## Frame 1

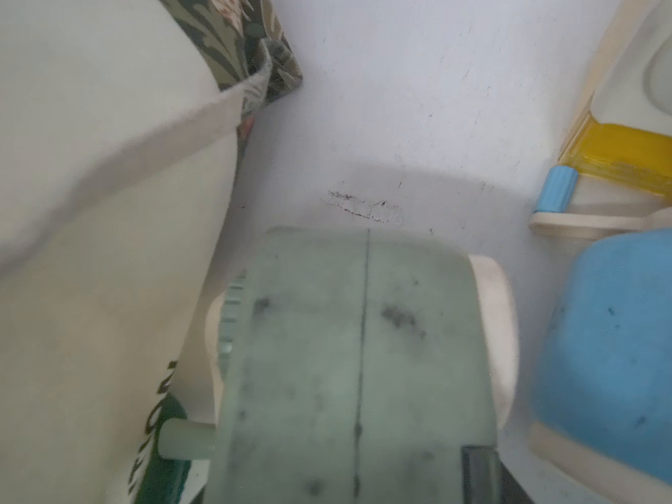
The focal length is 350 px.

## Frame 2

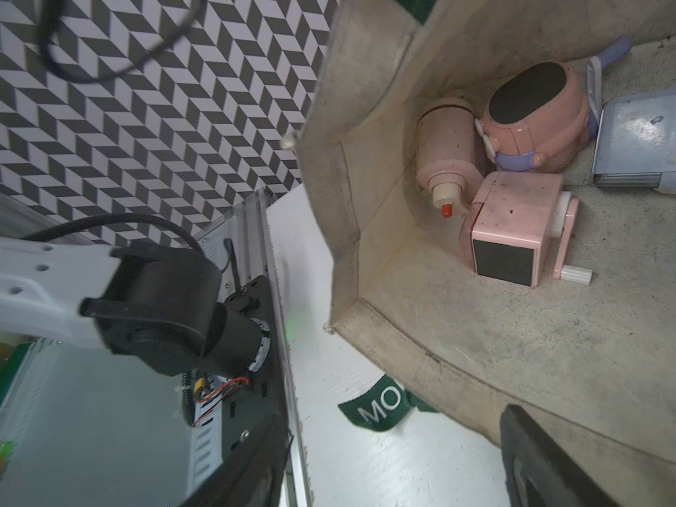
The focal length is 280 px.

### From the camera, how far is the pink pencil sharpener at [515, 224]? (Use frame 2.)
approximately 7.4 in

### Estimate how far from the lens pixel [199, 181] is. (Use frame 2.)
approximately 19.3 in

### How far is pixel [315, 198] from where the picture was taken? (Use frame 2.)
approximately 5.7 in

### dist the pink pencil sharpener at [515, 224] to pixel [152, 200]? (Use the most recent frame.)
approximately 20.6 in

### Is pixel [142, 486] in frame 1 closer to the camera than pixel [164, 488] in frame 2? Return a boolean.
true

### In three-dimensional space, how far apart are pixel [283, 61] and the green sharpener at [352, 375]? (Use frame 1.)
approximately 5.9 in

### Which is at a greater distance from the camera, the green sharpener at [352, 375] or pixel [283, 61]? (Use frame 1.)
pixel [283, 61]

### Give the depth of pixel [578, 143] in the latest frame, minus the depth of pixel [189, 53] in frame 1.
4.0 in

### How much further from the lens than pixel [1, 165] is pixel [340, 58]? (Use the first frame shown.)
approximately 5.6 in

